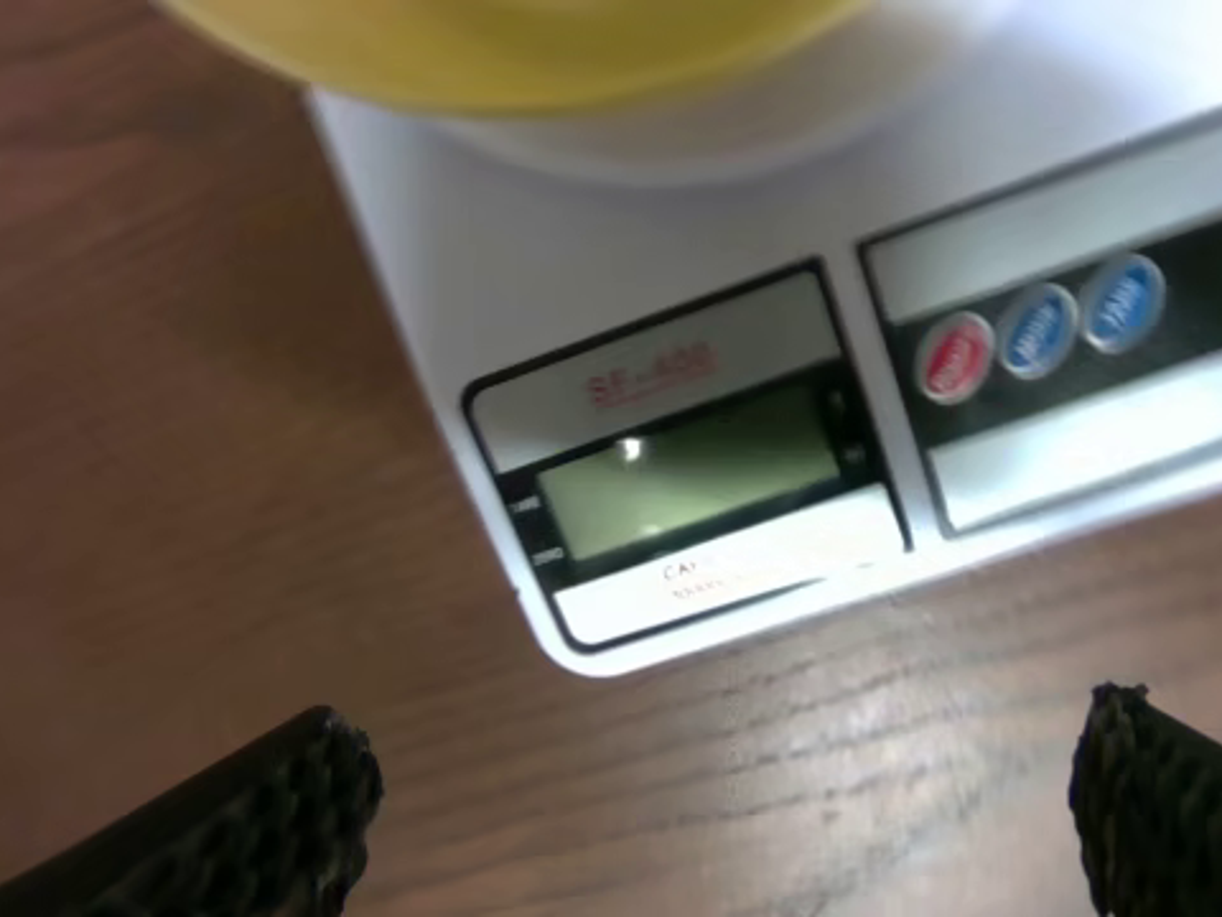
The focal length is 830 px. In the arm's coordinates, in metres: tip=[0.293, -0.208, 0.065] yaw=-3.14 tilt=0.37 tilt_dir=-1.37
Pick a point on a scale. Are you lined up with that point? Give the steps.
Scale: at (815, 378)
Going straight down, the gripper lands at: (745, 611)
Offset right in the picture ≈ 0.012 m
Offset up in the picture ≈ 0.043 m
Picture right, in the arm's axes = (cos(yaw), sin(yaw)) = (cos(-3.14), sin(-3.14)) = (-1.000, -0.002)
Picture up, in the arm's axes = (-sin(yaw), cos(yaw)) = (0.002, -1.000)
Move = offset right × picture right + offset up × picture up = 0.012 × (-1.000, -0.002) + 0.043 × (0.002, -1.000) = (-0.012, -0.043) m
Target = tip + move = (0.293, -0.208) + (-0.012, -0.043) = (0.281, -0.251) m
Length of the move = √((-0.012)² + (-0.043)²) = 0.045 m
Lined up (within 0.02 m)? 0.045 ≥ 0.02, so no
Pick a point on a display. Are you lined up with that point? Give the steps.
Display: at (670, 480)
Going straight down, the gripper lands at: (745, 611)
Offset right in the picture ≈ -0.014 m
Offset up in the picture ≈ 0.025 m
Picture right, in the arm's axes = (cos(yaw), sin(yaw)) = (cos(-3.14), sin(-3.14)) = (-1.000, -0.002)
Picture up, in the arm's axes = (-sin(yaw), cos(yaw)) = (0.002, -1.000)
Move = offset right × picture right + offset up × picture up = -0.014 × (-1.000, -0.002) + 0.025 × (0.002, -1.000) = (0.014, -0.025) m
Target = tip + move = (0.293, -0.208) + (0.014, -0.025) = (0.307, -0.233) m
Length of the move = √(0.014² + (-0.025)²) = 0.029 m
Lined up (within 0.02 m)? 0.029 ≥ 0.02, so no
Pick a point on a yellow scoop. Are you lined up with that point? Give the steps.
Yellow scoop: at (324, 49)
Going straight down, the gripper lands at: (745, 611)
Offset right in the picture ≈ -0.043 m
Offset up in the picture ≈ 0.077 m
Picture right, in the arm's axes = (cos(yaw), sin(yaw)) = (cos(-3.14), sin(-3.14)) = (-1.000, -0.002)
Picture up, in the arm's axes = (-sin(yaw), cos(yaw)) = (0.002, -1.000)
Move = offset right × picture right + offset up × picture up = -0.043 × (-1.000, -0.002) + 0.077 × (0.002, -1.000) = (0.043, -0.077) m
Target = tip + move = (0.293, -0.208) + (0.043, -0.077) = (0.336, -0.285) m
Length of the move = √(0.043² + (-0.077)²) = 0.088 m
Lined up (within 0.02 m)? 0.088 ≥ 0.02, so no
